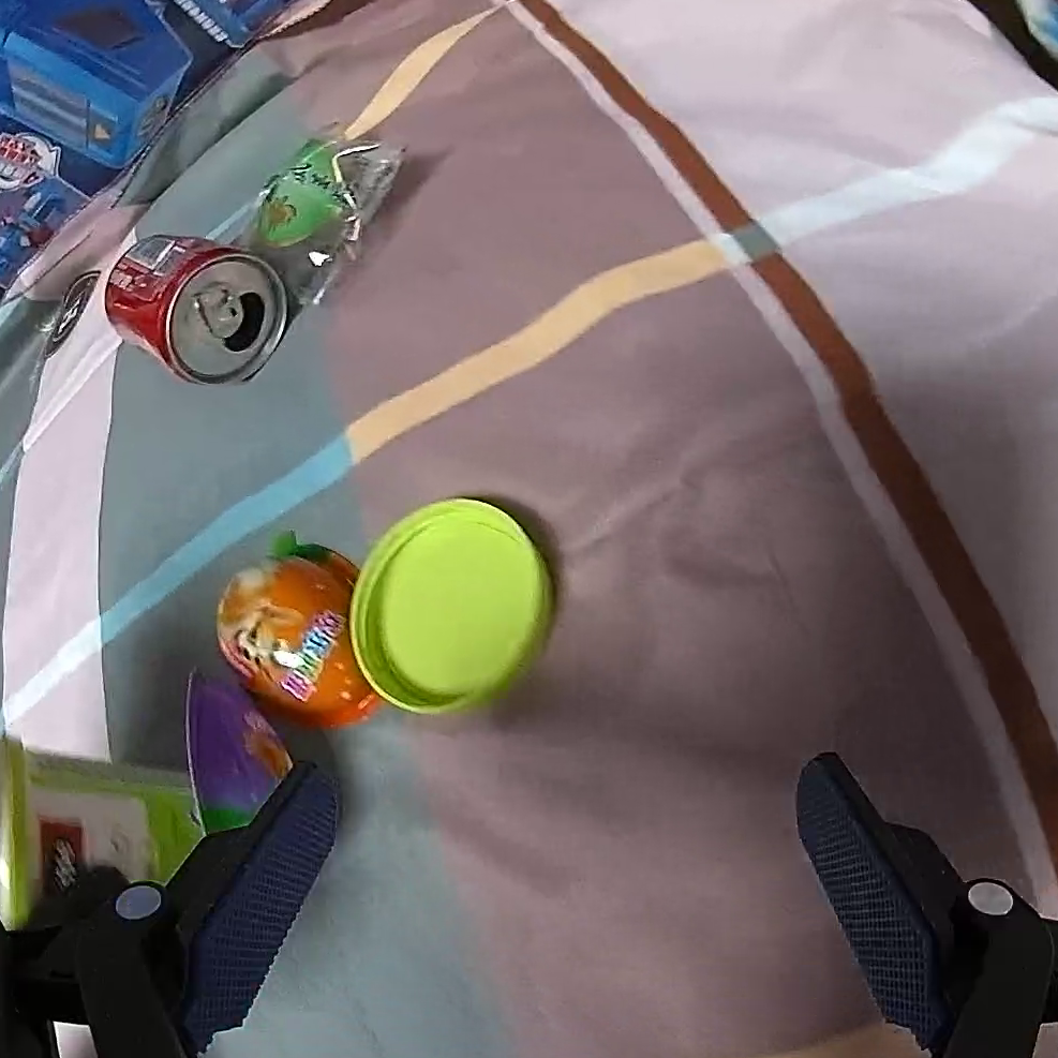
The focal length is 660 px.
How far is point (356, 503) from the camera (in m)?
0.197
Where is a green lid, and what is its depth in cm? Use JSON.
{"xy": [455, 595], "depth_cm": 17.0}
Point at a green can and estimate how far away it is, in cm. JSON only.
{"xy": [43, 818], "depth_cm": 11.9}
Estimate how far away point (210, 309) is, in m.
0.206
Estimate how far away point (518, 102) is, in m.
0.220
